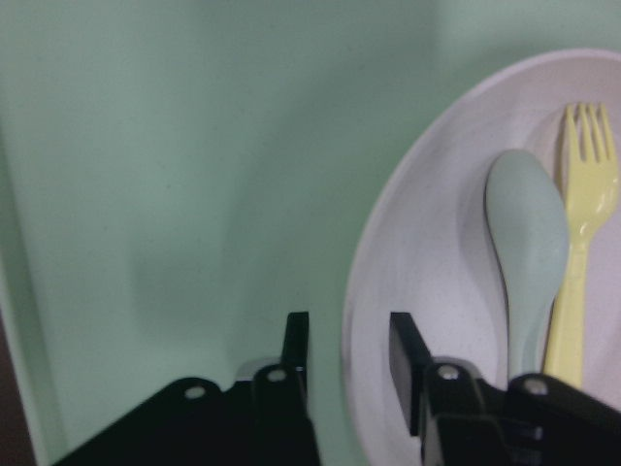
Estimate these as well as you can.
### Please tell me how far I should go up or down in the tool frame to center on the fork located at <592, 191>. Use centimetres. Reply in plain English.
For the arm to point straight at the fork located at <592, 191>, its up/down shift in gripper coordinates is 5.0cm up.

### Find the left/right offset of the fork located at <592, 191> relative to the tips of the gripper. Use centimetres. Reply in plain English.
The left/right displacement of the fork located at <592, 191> relative to the tool tip is 9.2cm right.

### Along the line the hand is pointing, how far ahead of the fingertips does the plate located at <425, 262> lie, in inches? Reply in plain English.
Along where the gripper points, the separation between its tips and the plate located at <425, 262> is 0.6in.

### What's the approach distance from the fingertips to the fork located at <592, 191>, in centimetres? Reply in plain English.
In the pointing direction, the distance still to close between the jaws and the fork located at <592, 191> is 2.6cm.

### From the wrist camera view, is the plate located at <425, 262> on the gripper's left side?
no

